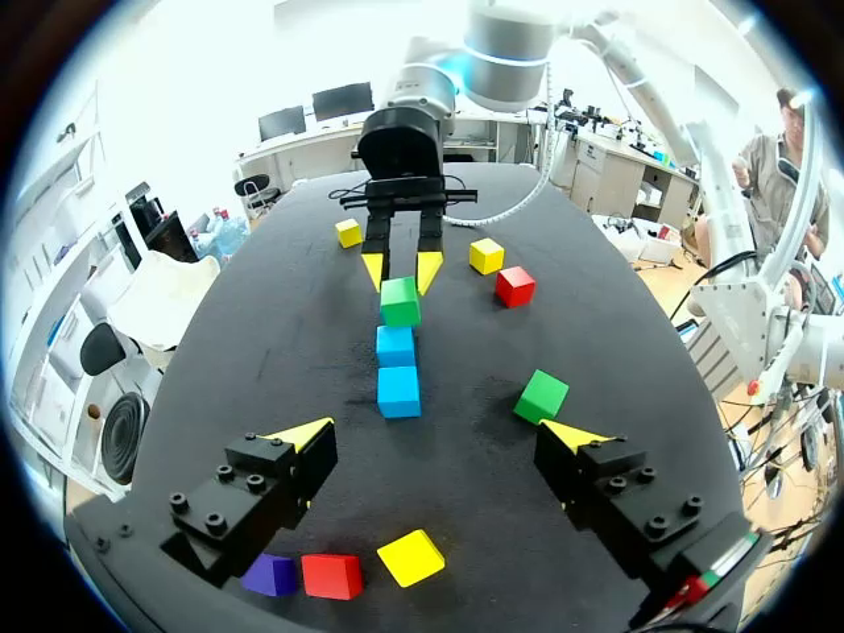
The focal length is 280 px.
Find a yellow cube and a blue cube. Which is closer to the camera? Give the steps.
Yellow cube: pixel (484, 253), depth ≈ 31.6 cm
Blue cube: pixel (397, 381), depth ≈ 20.9 cm
Depths: 20.9 < 31.6
Closer to the camera: blue cube
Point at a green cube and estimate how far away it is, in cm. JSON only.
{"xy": [543, 396], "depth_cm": 19.5}
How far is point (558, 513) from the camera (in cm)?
15.5
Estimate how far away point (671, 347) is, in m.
0.246
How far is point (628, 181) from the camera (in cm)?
145.9
